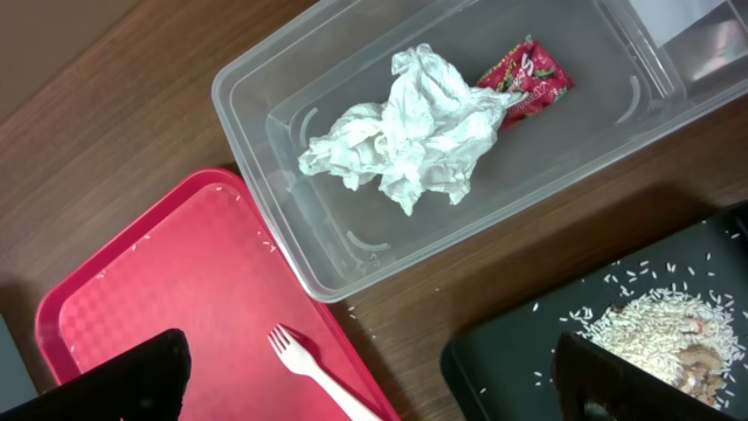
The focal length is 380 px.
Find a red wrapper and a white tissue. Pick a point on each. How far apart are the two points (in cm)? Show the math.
Red wrapper: at (528, 71), depth ≈ 30.6 cm
White tissue: at (414, 139), depth ≈ 30.4 cm
Gap across the image ≈ 10.9 cm
Depth gap = 30.6 - 30.4 = 0.2 cm
Total distance = √(gap across the image² + depth gap²) = √(10.9² + 0.2²) = 10.9 cm
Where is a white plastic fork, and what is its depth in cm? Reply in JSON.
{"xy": [295, 356], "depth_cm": 35.7}
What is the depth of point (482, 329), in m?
0.326
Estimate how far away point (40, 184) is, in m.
0.426
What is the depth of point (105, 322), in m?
0.403
